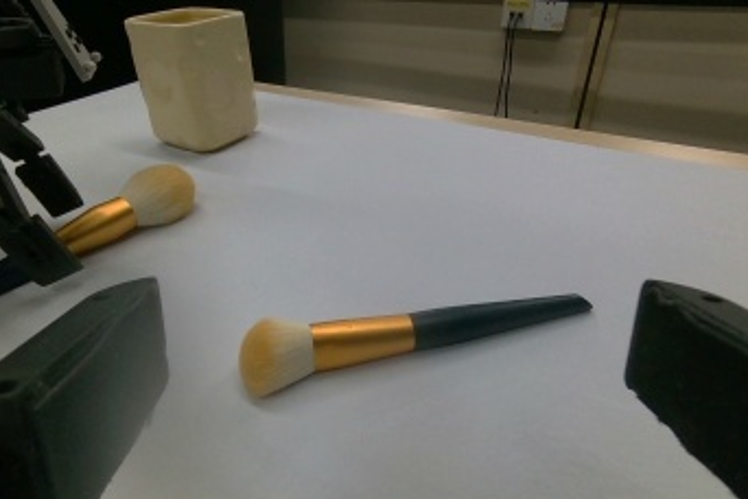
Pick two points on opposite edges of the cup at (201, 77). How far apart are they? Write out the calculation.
Actual size ≈ 9.5 cm
Endpoints: (143, 89), (250, 68)
Size in the image = √((250 − 143)² + (89 − 68)²) = 109 px
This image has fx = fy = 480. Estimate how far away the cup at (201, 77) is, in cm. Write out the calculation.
Depth = focal length × actual size ÷ size in the image = 480 × 9.5 ÷ 109 = 41.8 cm
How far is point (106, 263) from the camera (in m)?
0.29
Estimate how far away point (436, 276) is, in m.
0.27
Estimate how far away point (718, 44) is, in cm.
118.1
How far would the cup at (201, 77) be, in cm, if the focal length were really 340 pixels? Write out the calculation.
Depth = focal length × actual size ÷ size in the image = 340 × 9.5 ÷ 109 = 29.6 cm
